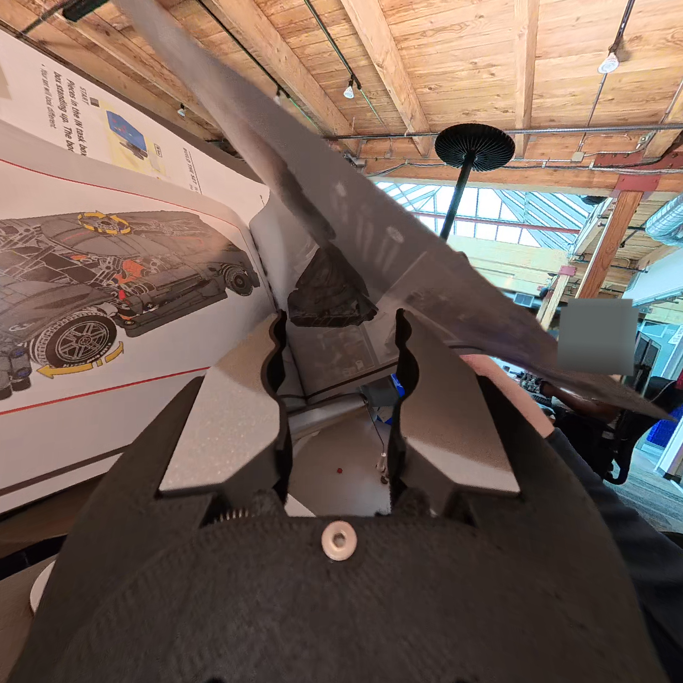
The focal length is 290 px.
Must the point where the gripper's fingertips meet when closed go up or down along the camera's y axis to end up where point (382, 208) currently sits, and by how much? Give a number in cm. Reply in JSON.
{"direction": "up", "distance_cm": 2.3}

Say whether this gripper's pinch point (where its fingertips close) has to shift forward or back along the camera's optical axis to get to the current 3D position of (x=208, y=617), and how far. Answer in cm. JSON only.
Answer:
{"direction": "back", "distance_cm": 11.1}

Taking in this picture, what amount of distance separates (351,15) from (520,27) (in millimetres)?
1334

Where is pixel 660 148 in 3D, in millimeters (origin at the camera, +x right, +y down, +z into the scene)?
(3198, -1937, 2877)

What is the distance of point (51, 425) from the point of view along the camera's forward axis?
108 millimetres

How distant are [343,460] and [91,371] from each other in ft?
1.42

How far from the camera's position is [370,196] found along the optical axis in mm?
83

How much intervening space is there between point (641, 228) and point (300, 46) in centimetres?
500.8

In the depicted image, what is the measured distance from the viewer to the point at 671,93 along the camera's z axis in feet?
8.46

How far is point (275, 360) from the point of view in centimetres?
10.0

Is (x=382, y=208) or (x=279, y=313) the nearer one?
(x=382, y=208)

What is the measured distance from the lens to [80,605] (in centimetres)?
4.5

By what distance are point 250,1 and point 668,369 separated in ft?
21.13

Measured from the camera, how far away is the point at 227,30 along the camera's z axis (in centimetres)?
321.5

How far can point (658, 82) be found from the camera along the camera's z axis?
251.6cm

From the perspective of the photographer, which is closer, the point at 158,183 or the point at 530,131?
the point at 158,183

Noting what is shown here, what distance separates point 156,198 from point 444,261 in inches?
8.36

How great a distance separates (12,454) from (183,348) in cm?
7.1

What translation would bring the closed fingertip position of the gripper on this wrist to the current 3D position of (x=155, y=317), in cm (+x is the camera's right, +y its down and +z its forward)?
(-9.9, 0.2, 0.1)

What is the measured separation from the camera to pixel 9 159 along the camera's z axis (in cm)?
14.6

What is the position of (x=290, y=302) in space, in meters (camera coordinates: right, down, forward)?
(-0.043, -0.033, 0.242)

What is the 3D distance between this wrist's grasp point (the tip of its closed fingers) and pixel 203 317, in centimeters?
8.5

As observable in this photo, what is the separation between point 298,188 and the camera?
0.334ft

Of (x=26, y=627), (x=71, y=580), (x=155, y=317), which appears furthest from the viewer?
(x=26, y=627)

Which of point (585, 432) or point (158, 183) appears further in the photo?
point (585, 432)

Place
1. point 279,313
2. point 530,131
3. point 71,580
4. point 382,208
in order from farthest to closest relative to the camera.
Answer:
point 530,131
point 279,313
point 382,208
point 71,580

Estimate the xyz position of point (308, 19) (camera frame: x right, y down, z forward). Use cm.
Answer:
(-33.0, -323.1, 287.8)
